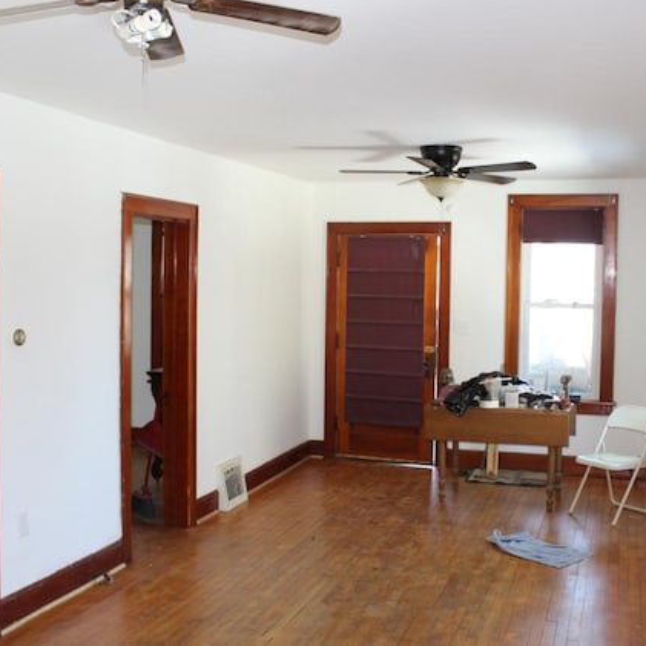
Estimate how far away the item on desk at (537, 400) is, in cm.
615.6
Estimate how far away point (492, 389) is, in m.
6.195
